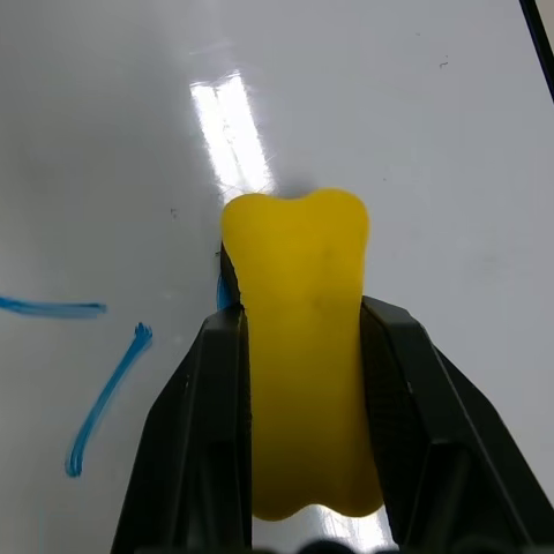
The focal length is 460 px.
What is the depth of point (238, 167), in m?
0.118
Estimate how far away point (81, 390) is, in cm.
11.1
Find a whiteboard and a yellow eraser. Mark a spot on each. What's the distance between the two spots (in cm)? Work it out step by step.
Whiteboard: at (76, 137), depth ≈ 11.3 cm
Yellow eraser: at (294, 251), depth ≈ 9.2 cm
Offset across the image ≈ 6.0 cm
Depth offset = 11.3 − 9.2 = 2.1 cm
Total distance = √(offset across the image² + depth offset²) = √(6.0² + 2.1²) = 6.4 cm
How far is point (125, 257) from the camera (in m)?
0.114
